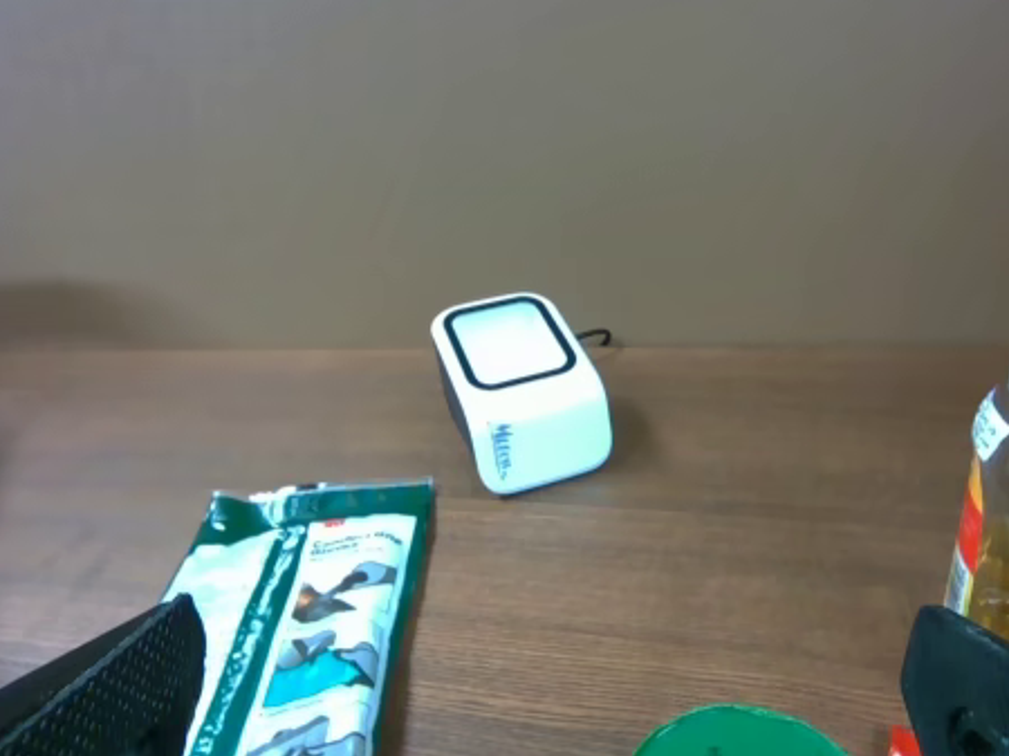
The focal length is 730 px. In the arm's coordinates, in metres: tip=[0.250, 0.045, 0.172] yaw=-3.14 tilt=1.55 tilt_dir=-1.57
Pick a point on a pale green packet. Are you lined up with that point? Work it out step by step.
Pale green packet: pixel (303, 566)
Where the gripper would land if lowered straight down: below the picture
Offset right in the picture ≈ -0.150 m
Offset up in the picture ≈ 0.231 m
Picture right, in the arm's axes = (cos(yaw), sin(yaw)) = (cos(-3.14), sin(-3.14)) = (-1.000, -0.002)
Picture up, in the arm's axes = (-sin(yaw), cos(yaw)) = (0.002, -1.000)
Move = offset right * picture right + offset up * picture up = -0.150 * (-1.000, -0.002) + 0.231 * (0.002, -1.000) = (0.150, -0.231) m
Target = tip + move = (0.250, 0.045) + (0.150, -0.231) = (0.400, -0.186) m
Length of the move = sqrt(0.150^2 + (-0.231)^2) = 0.275 m
Lined up (within 0.02 m)? 0.275 >= 0.02, so no
